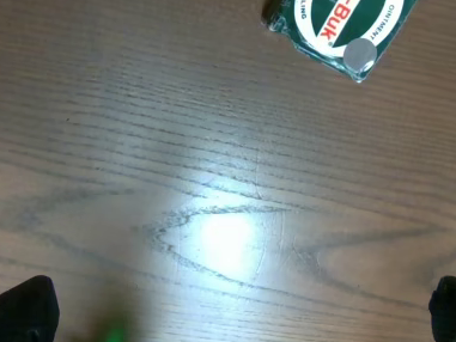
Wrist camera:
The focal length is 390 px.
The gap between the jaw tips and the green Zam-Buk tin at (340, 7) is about 15.4 centimeters.
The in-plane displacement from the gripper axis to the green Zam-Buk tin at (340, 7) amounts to 4.9 centimeters to the right and 5.7 centimeters up.
